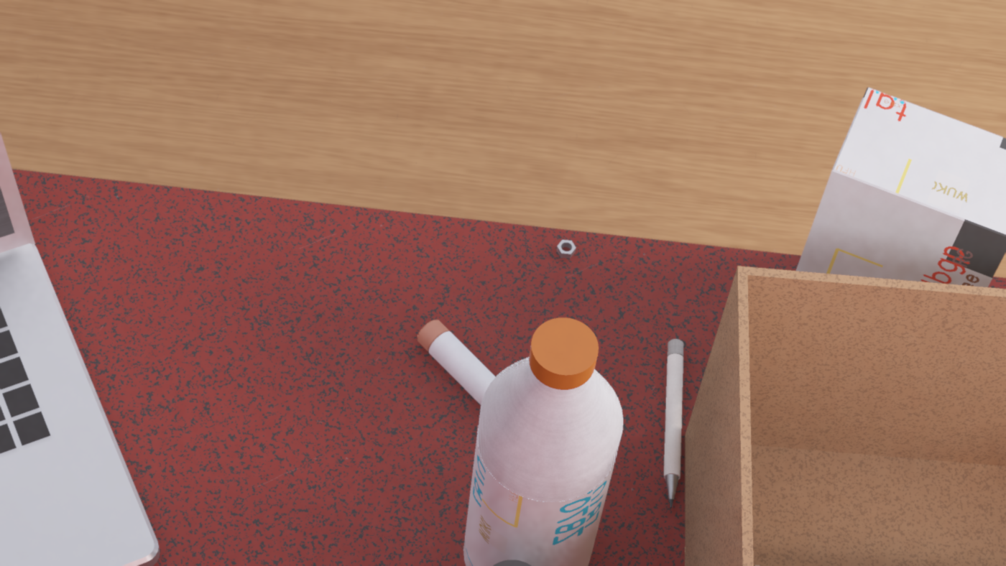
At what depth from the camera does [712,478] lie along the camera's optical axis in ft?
3.075

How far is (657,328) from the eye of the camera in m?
1.093

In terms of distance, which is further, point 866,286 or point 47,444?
point 47,444

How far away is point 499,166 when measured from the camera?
2.249 metres

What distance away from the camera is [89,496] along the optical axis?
3.265ft

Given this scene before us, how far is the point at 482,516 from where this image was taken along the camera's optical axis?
0.931 meters

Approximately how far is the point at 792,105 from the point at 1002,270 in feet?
1.081

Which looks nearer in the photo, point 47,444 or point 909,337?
point 909,337

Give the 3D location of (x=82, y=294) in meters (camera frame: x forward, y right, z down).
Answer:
(1.078, -0.242, 0.007)

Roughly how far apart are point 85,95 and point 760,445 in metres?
1.413

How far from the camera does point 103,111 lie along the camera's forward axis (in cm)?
225.2

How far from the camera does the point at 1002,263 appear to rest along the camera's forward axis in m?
2.221

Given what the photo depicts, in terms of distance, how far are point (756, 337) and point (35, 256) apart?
1.370 feet

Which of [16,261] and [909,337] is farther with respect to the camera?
[16,261]

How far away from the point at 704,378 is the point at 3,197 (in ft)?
1.339

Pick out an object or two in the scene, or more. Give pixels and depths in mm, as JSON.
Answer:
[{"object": "nut", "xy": [568, 245], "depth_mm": 1119}, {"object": "pen", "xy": [673, 416], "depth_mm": 1051}]

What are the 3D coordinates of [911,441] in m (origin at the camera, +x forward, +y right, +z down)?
(1.038, 0.226, 0.088)

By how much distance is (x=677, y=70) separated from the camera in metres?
2.351
